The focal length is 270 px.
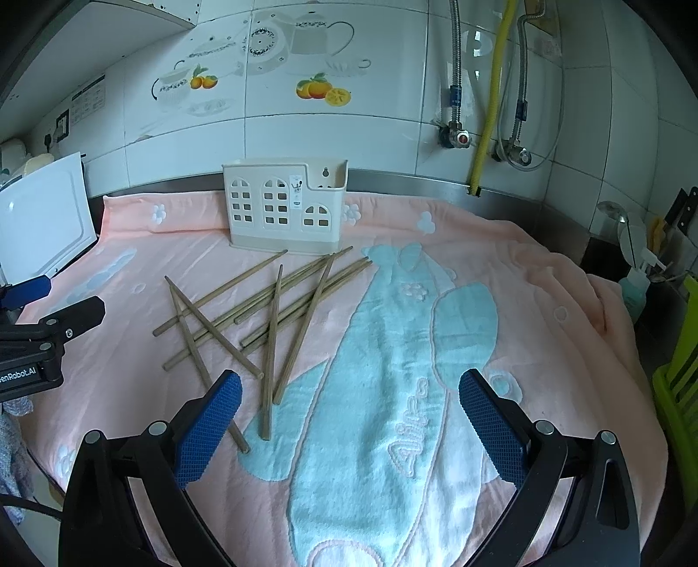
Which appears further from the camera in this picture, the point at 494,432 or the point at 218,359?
the point at 218,359

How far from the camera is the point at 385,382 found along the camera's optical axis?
22.4 cm

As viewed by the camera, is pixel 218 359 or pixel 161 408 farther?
pixel 218 359

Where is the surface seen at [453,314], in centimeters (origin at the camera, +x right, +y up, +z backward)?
(12.8, -2.1, -30.9)

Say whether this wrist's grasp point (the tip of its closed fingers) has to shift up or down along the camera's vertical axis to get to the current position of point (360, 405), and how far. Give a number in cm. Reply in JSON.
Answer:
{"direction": "down", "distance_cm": 5.2}

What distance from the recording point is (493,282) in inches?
14.47

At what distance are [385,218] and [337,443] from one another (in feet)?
1.32

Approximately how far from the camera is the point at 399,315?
0.983 ft

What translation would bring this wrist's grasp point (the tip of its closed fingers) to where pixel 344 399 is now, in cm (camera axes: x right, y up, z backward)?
(-0.4, -4.8, -8.0)

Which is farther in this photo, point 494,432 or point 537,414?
point 537,414

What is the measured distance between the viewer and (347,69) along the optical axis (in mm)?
350

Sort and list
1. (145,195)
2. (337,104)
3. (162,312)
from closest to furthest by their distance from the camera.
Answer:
(162,312)
(337,104)
(145,195)

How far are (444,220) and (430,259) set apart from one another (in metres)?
0.11

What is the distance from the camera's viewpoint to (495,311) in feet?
1.03

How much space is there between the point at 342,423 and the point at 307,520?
3.24 inches

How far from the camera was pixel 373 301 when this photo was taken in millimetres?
321

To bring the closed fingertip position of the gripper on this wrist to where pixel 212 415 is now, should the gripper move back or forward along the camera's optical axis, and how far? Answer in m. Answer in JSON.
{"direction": "back", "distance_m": 0.051}

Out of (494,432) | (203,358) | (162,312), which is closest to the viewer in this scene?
(494,432)

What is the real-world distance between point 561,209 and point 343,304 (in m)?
0.51

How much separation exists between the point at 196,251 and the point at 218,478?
37.3 centimetres

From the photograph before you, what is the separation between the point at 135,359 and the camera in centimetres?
21.1

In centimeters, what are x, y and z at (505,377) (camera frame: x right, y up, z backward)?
(15.7, -8.1, -22.7)

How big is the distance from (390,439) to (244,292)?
0.24 meters

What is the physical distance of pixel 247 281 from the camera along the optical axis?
34.0cm

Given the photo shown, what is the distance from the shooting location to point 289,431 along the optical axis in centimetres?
18.1

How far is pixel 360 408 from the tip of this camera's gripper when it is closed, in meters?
0.09

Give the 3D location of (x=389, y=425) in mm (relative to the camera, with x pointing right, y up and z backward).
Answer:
(31, -99, -188)
